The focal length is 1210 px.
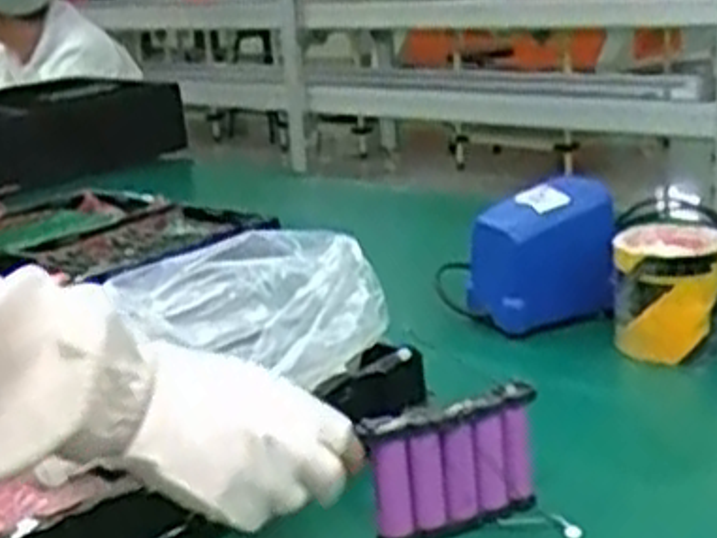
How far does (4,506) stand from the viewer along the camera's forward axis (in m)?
0.772

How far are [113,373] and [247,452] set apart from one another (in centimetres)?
8.4

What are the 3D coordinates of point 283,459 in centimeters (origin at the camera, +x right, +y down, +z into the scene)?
(-4.0, 10.1, 63.8)

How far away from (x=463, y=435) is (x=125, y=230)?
68.9cm

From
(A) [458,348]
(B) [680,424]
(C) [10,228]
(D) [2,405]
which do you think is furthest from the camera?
(C) [10,228]

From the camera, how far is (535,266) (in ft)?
3.508

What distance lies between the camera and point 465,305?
3.675ft

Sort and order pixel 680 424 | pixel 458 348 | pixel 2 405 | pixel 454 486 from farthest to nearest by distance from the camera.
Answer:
pixel 458 348 > pixel 680 424 > pixel 454 486 > pixel 2 405

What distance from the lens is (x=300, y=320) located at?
2.634 ft

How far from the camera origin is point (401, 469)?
73.3 cm

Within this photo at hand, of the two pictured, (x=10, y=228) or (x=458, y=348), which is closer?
(x=458, y=348)

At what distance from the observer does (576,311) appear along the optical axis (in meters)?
1.089

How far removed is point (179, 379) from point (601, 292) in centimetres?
55.7

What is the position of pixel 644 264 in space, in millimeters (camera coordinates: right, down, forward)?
(230, -4, 991)

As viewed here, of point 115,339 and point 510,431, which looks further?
point 510,431

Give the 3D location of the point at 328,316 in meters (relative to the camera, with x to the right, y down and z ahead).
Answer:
(-0.020, 0.032, 0.807)

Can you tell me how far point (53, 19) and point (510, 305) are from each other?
1470mm

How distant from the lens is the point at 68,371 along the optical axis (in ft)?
1.870

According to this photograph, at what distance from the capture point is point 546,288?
42.32 inches

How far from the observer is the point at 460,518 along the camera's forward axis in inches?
29.64

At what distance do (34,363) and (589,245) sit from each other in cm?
62.5

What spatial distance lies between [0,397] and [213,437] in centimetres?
12.3

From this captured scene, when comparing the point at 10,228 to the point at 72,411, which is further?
the point at 10,228
